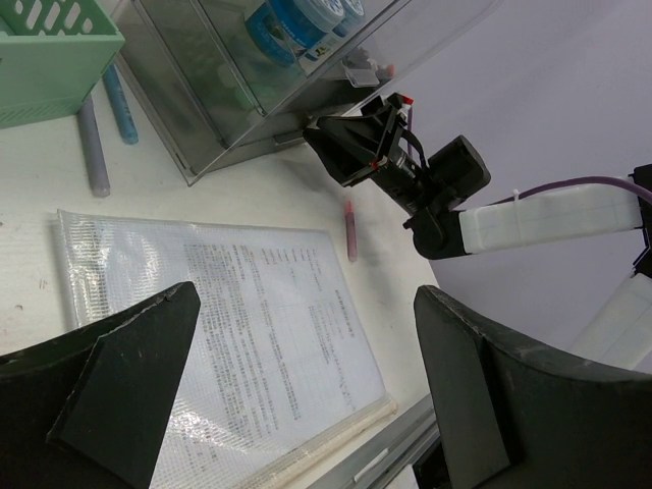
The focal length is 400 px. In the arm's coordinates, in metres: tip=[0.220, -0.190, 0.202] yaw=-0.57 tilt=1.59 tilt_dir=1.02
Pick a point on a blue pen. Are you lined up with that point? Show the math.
Blue pen: pixel (112, 82)
Spot straight below the gripper: (86, 404)
Error right in the picture ≈ -0.086 m (measured parallel to the ground, though from here the point appears right of the landing spot)
Error up in the picture ≈ 0.258 m
Picture right, in the arm's axes = (cos(yaw), sin(yaw)) = (cos(-0.57), sin(-0.57)) = (0.842, -0.540)
Picture up, in the arm's axes = (-sin(yaw), cos(yaw)) = (0.540, 0.842)
Move = error right × picture right + error up × picture up = -0.086 × (0.842, -0.540) + 0.258 × (0.540, 0.842) = (0.067, 0.264) m
New position = tip + move = (0.220, -0.190) + (0.067, 0.264) = (0.287, 0.074) m
Distance to move = √(0.067² + 0.264²) = 0.272 m
Lined up (within 0.02 m)? 0.272 ≥ 0.02, so no
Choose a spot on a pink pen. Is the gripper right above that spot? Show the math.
Pink pen: pixel (351, 241)
Spot straight below the gripper: (86, 404)
Error right in the picture ≈ 0.256 m
Error up in the picture ≈ 0.291 m
Picture right, in the arm's axes = (cos(yaw), sin(yaw)) = (cos(-0.57), sin(-0.57)) = (0.842, -0.540)
Picture up, in the arm's axes = (-sin(yaw), cos(yaw)) = (0.540, 0.842)
Move = error right × picture right + error up × picture up = 0.256 × (0.842, -0.540) + 0.291 × (0.540, 0.842) = (0.373, 0.107) m
New position = tip + move = (0.220, -0.190) + (0.373, 0.107) = (0.593, -0.083) m
Distance to move = √(0.373² + 0.107²) = 0.388 m
Lined up (within 0.02 m)? 0.388 ≥ 0.02, so no
